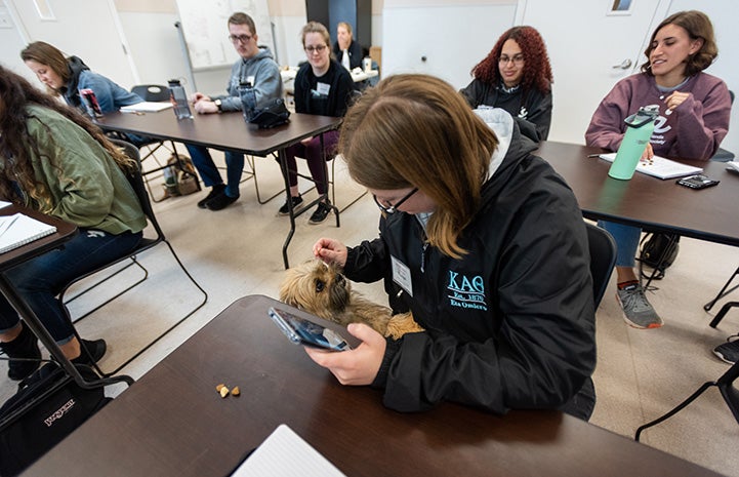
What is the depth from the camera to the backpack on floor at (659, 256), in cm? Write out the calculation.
Opposite edges: (658, 232), (658, 280)
Real span across the line of sight ≈ 30.6 cm
Span in pixels = 280 - 232 = 48 px
Focal length ≈ 330 px
Depth = focal length · real span / span in pixels = 330 · 30.6 / 48 = 210.4 cm
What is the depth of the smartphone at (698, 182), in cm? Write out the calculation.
Opposite edges: (678, 184), (717, 180)
Real span across the line of sight ≈ 16.2 cm
Span in pixels = √((717 - 678)² + (184 - 180)²) = 39 px
Depth = focal length · real span / span in pixels = 330 · 16.2 / 39 = 137.1 cm
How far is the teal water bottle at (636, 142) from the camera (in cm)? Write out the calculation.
Opposite edges: (645, 106), (622, 180)
Real span across the line of sight ≈ 31.3 cm
Span in pixels = √((645 - 622)² + (180 - 106)²) = 77 px
Depth = focal length · real span / span in pixels = 330 · 31.3 / 77 = 134.1 cm
